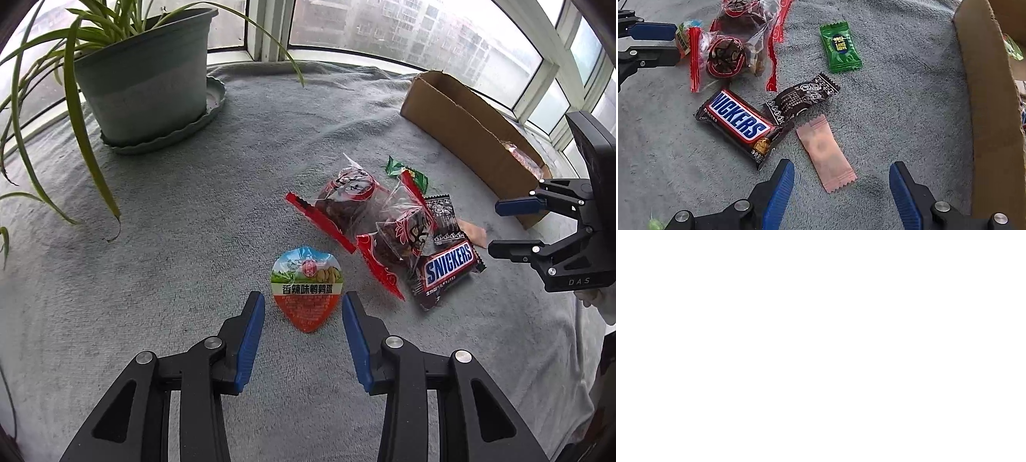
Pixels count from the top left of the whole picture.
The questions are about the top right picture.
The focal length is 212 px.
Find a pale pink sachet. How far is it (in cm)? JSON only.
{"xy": [826, 152], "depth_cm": 13.6}
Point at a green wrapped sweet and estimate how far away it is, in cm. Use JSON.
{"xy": [839, 48], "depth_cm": 16.1}
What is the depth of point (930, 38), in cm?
17.6
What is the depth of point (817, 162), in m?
0.14
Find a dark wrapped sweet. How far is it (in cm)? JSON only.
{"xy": [802, 98], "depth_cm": 13.7}
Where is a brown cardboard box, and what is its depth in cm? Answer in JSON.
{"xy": [990, 86], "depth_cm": 12.1}
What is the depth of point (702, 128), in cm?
14.1
